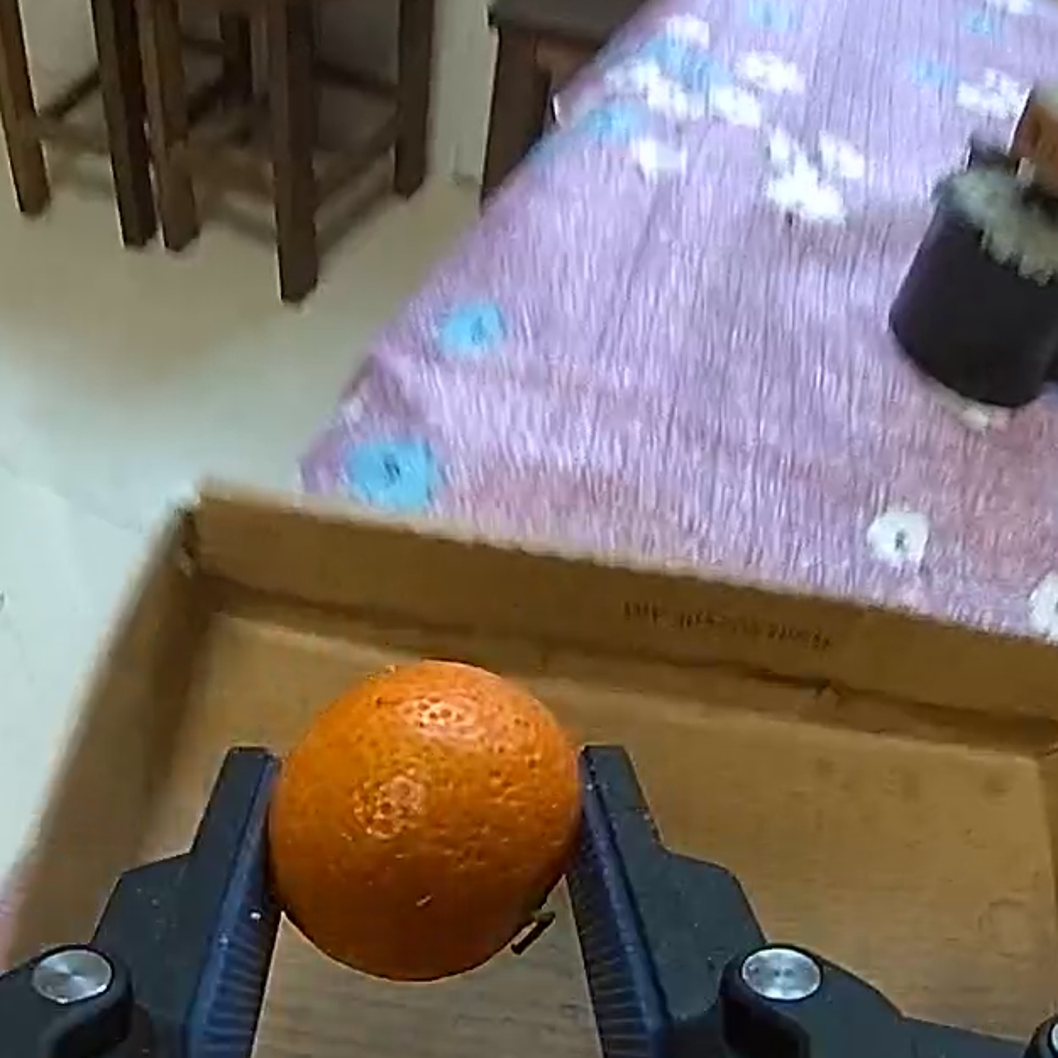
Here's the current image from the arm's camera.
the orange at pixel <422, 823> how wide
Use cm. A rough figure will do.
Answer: I'd put it at 3 centimeters.
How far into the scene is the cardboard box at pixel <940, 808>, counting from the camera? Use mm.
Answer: It's 198 millimeters away.
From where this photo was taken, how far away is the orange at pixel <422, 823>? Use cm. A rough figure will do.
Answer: Estimated at 10 centimeters.
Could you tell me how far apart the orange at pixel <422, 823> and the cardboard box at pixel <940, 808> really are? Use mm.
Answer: That's roughly 155 millimeters.
